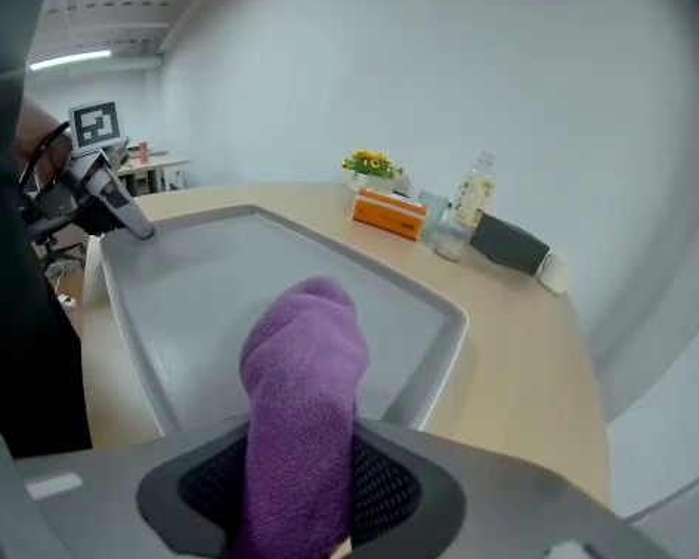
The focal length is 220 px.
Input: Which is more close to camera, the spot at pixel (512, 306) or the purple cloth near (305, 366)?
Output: the purple cloth near (305, 366)
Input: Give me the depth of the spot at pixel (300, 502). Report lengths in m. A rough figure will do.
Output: 0.05 m
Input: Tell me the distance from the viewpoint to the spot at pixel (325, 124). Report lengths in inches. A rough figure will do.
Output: 41 in
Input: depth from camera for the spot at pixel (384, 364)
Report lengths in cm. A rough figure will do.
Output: 17 cm
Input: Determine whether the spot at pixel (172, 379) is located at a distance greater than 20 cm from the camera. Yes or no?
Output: no
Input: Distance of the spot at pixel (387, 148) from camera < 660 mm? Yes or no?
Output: no
